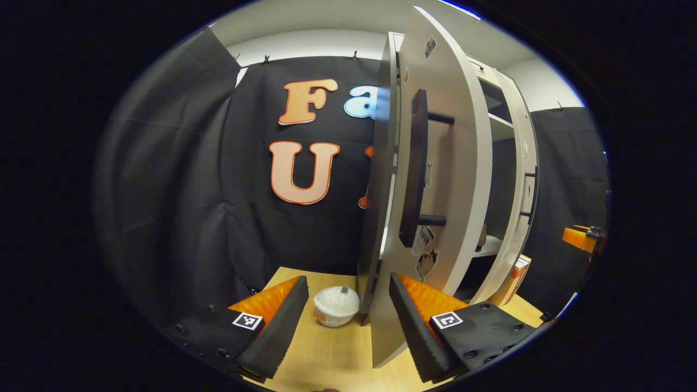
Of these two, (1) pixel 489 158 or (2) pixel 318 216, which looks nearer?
(1) pixel 489 158

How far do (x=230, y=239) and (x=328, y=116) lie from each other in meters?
0.839

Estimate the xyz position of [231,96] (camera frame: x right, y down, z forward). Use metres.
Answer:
(-0.636, -0.633, 0.641)

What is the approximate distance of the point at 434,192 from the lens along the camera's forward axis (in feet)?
0.559

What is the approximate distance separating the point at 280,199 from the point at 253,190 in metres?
0.154

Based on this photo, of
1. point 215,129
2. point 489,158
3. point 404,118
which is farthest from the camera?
point 215,129

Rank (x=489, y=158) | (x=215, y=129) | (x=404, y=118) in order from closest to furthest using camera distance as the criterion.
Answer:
(x=489, y=158) → (x=404, y=118) → (x=215, y=129)

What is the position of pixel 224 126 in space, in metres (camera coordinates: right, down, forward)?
(-0.622, -0.406, 0.649)

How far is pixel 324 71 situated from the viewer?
0.711 meters

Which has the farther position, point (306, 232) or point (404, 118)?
point (306, 232)

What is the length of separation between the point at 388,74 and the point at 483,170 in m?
0.433

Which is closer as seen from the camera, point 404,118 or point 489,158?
point 489,158

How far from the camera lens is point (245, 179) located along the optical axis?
0.740m

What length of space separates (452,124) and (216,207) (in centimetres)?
89.6

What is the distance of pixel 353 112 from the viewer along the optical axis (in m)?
0.726

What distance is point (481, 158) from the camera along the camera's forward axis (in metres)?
0.095

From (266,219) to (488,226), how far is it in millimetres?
1022

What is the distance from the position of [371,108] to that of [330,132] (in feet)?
0.785

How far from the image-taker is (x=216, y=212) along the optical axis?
64.9cm

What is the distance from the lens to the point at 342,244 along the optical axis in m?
0.804

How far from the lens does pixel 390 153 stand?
0.347 meters

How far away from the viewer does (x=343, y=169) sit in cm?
75.6

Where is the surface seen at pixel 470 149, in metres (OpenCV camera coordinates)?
(0.094, -0.041, 0.104)
